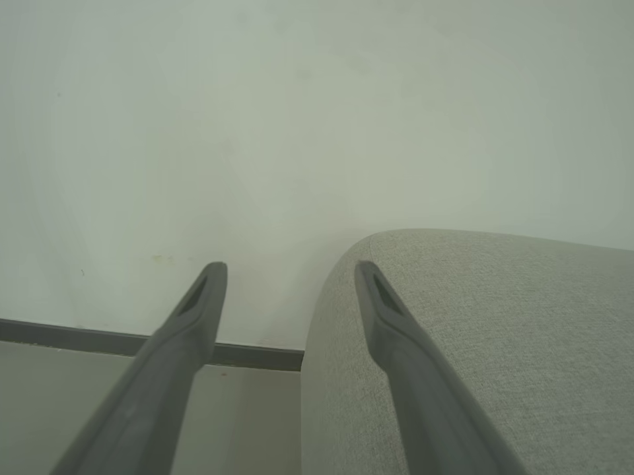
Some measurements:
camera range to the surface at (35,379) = 46.5 cm
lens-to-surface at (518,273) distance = 27.0 cm
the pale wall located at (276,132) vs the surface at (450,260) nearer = the surface at (450,260)
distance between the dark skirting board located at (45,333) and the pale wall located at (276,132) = 52.3 cm
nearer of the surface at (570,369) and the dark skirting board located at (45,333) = the surface at (570,369)
